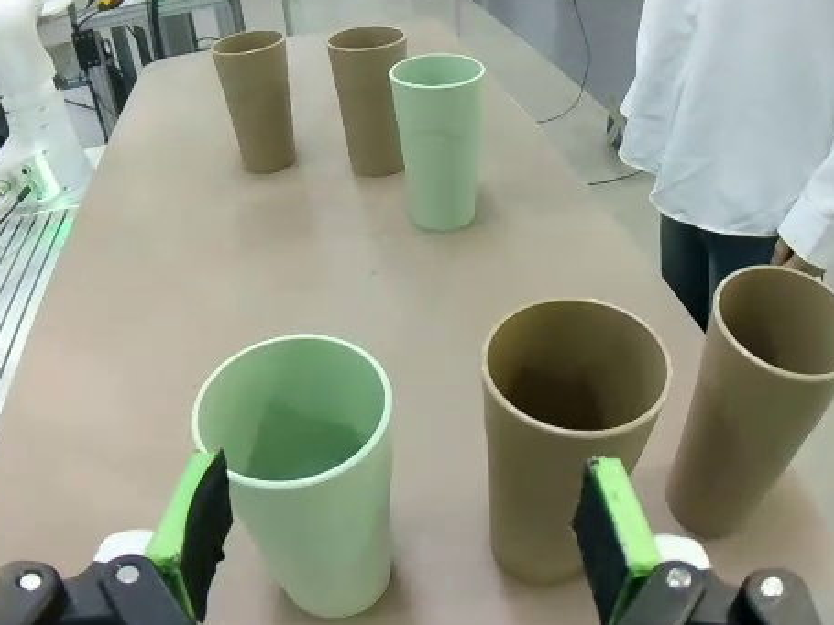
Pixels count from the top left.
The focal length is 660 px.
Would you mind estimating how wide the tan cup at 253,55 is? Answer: 7.3 centimeters
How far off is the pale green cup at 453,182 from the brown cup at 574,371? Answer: 31.6 centimeters
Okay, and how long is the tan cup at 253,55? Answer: 17.6 centimeters
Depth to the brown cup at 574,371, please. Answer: 33.5 centimeters
